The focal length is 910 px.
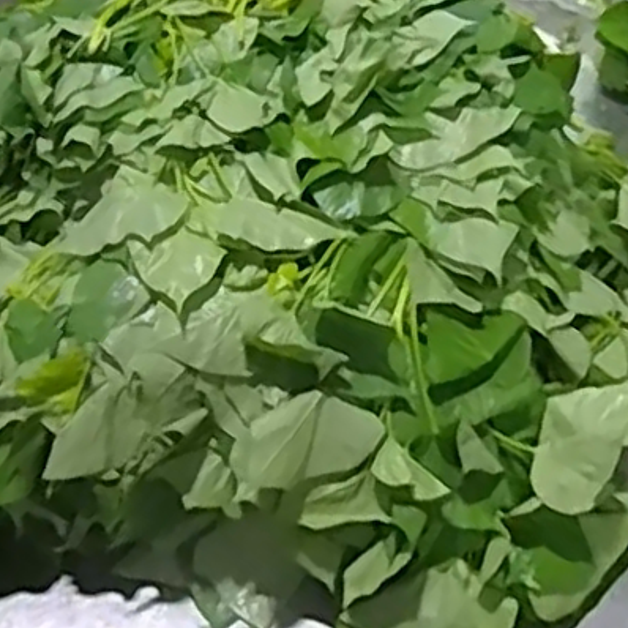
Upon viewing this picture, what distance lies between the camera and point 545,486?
52.7 centimetres

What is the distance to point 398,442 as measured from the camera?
0.52m

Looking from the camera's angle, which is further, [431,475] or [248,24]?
[248,24]

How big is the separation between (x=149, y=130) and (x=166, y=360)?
0.15 metres

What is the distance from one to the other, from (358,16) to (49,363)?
289mm

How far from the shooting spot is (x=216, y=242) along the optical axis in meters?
0.52

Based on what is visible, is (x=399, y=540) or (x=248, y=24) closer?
(x=399, y=540)

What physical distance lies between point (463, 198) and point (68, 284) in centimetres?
23.9

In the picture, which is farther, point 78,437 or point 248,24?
point 248,24

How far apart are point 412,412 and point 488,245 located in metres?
0.11

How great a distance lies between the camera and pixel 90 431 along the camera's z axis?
1.660 feet

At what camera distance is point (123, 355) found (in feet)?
1.64

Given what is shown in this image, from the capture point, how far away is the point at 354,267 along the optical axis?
52.4 centimetres

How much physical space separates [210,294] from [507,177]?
0.19 metres

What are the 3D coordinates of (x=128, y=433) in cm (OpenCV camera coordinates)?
(-10.0, 6.1, 50.9)

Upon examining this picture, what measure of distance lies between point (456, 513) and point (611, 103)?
583mm

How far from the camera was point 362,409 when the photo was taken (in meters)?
0.52

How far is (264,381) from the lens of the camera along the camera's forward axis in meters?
0.51

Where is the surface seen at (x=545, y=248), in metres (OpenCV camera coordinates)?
(0.148, -0.043, 0.587)

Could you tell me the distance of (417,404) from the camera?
522 mm

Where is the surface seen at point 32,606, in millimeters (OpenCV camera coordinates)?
(-161, 163, 559)
